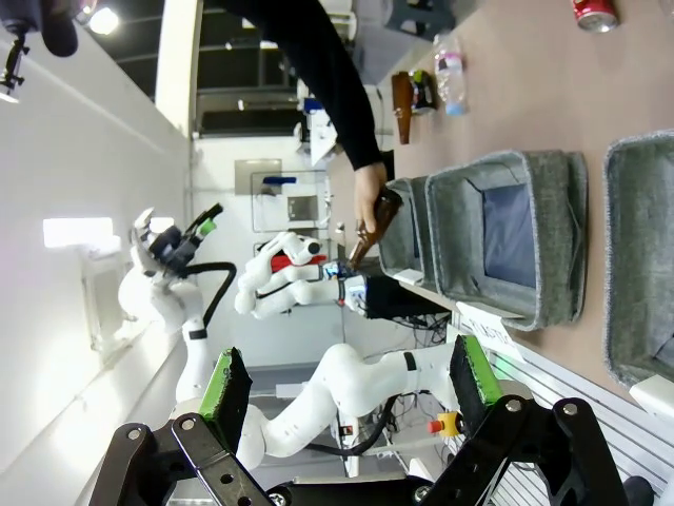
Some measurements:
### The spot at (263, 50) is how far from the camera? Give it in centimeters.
approx. 567.6cm

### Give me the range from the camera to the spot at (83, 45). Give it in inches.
approx. 84.4in

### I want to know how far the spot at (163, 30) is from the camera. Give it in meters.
approx. 4.954m

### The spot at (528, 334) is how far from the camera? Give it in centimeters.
approx. 54.6cm

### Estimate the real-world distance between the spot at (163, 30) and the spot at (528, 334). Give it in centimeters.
approx. 660.3cm

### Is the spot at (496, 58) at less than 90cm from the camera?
yep

